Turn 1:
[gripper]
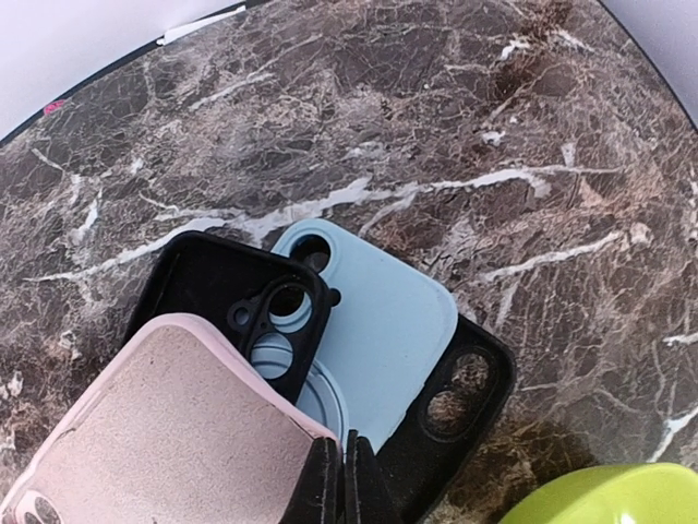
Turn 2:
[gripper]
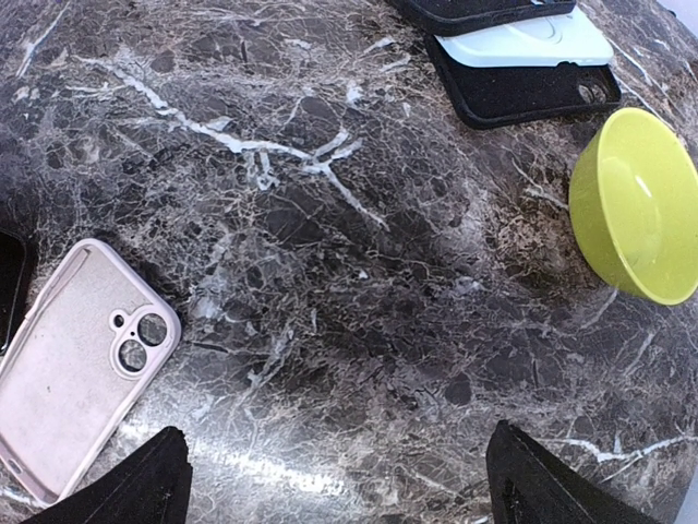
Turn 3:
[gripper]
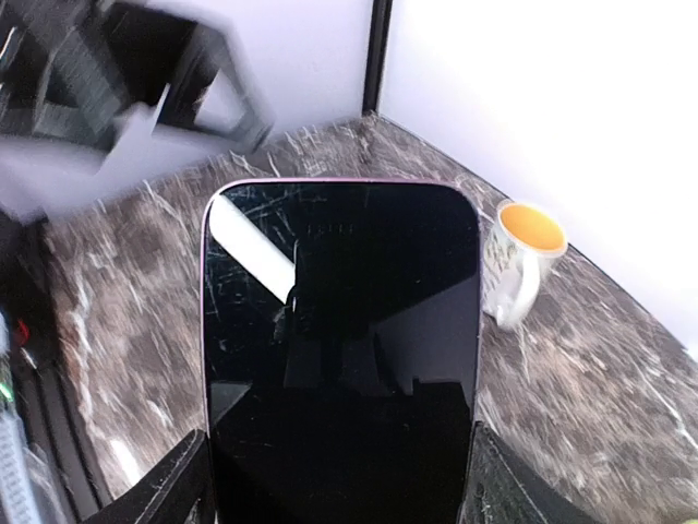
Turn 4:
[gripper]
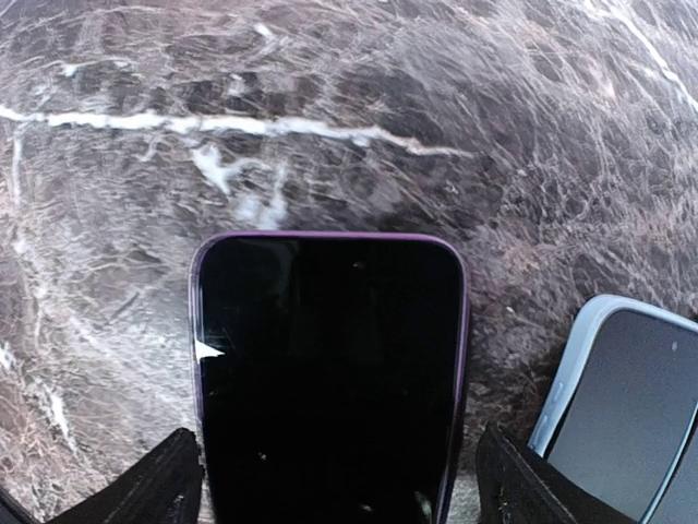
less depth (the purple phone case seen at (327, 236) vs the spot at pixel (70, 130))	the purple phone case seen at (327, 236)
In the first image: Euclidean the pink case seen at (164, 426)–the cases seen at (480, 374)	12 cm
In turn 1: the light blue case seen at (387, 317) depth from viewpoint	13 cm
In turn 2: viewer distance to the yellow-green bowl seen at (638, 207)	19 cm
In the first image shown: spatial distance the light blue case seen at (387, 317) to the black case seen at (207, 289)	7 cm
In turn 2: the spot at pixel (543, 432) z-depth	18 cm
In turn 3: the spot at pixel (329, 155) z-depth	64 cm
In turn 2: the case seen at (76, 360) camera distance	16 cm
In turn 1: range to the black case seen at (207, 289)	14 cm
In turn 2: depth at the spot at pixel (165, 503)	8 cm
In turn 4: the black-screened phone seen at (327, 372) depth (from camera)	10 cm
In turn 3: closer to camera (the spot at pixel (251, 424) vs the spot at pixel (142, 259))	the spot at pixel (251, 424)
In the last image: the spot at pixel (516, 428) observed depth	11 cm
